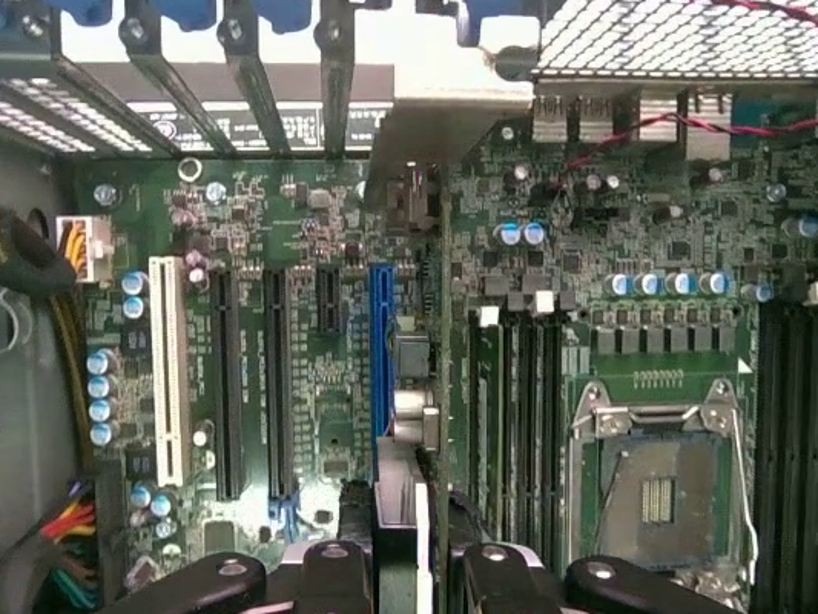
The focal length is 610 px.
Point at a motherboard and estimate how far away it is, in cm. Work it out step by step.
Position in the image: (275, 323)
Edge pixels: (89, 347), (760, 369)
Size in pixels = √((760 − 89)² + (369 − 347)²) = 671 px
Physical size ≈ 27.6 cm
Distance = focal length × physical size / size in pixels = 610 × 27.6 / 671 = 25.1 cm
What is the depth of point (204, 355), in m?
0.238
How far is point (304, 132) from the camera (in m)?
0.201
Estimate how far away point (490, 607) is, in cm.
8.7
